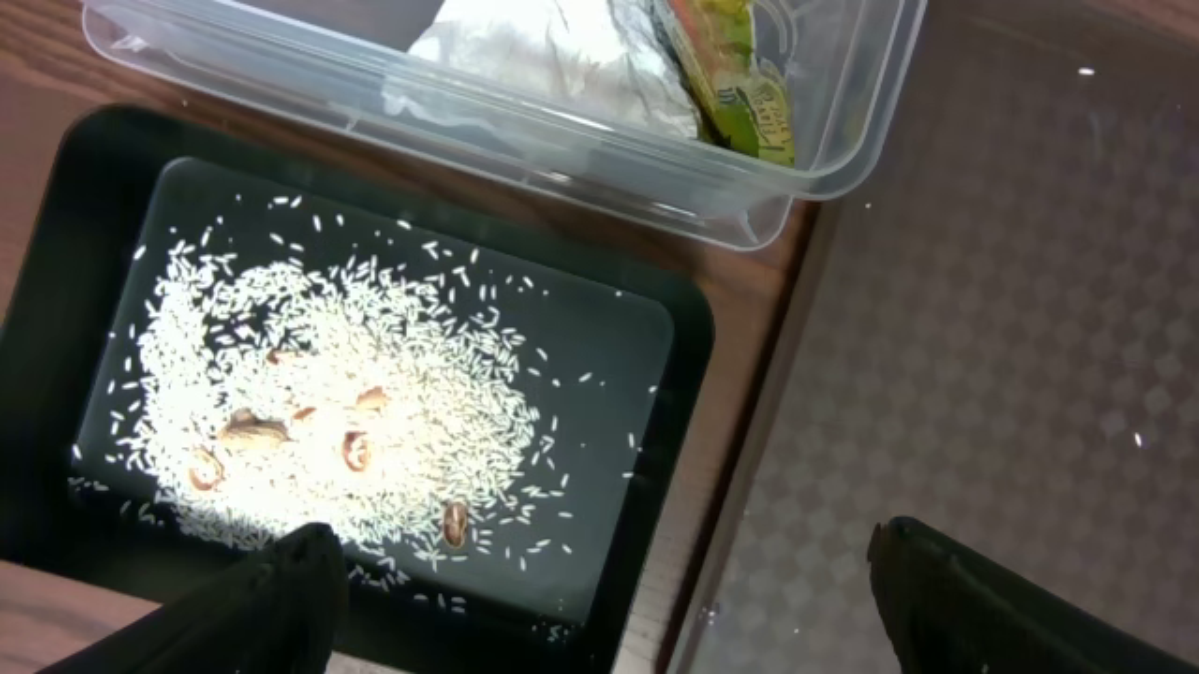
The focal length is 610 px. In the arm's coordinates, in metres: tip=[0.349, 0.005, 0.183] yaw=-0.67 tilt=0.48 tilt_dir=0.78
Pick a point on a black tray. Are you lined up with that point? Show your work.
Black tray: pixel (147, 169)
Where the gripper would land: (575, 418)
Offset right in the image ≈ -0.195 m
Offset up in the image ≈ 0.111 m
Image right, in the arm's axes = (cos(yaw), sin(yaw)) = (cos(-0.67), sin(-0.67)) = (0.784, -0.621)
Image up, in the arm's axes = (-sin(yaw), cos(yaw)) = (0.621, 0.784)
Move = offset right × image right + offset up × image up = -0.195 × (0.784, -0.621) + 0.111 × (0.621, 0.784) = (-0.084, 0.208) m
Goal = tip + move = (0.349, 0.005) + (-0.084, 0.208) = (0.265, 0.213) m
Length of the move = √((-0.084)² + 0.208²) = 0.224 m
Lined up (within 0.02 m)? 0.224 ≥ 0.02, so no
